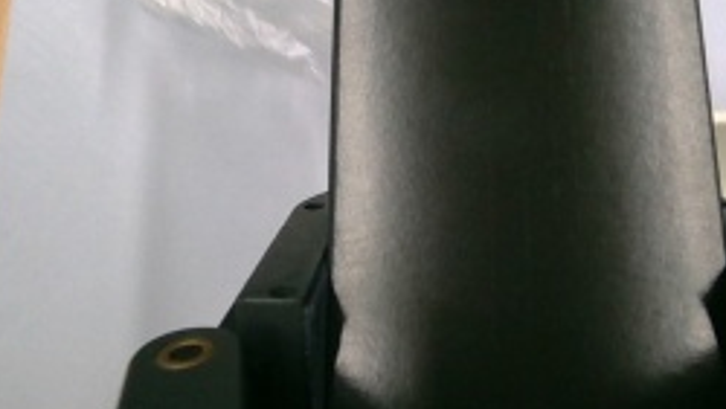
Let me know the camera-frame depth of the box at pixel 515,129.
The box at pixel 515,129 sits about 69 mm away.
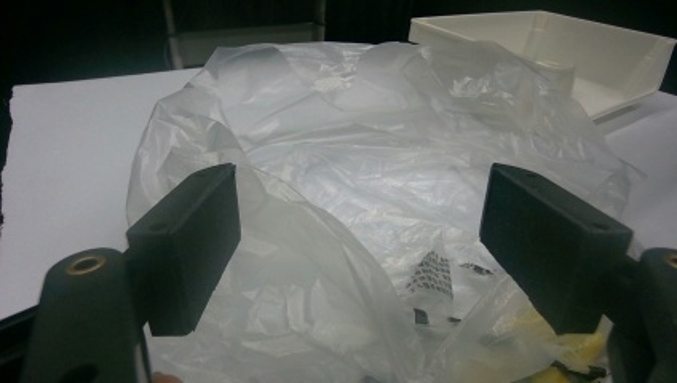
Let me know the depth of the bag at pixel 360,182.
The bag at pixel 360,182 sits about 275 mm away.
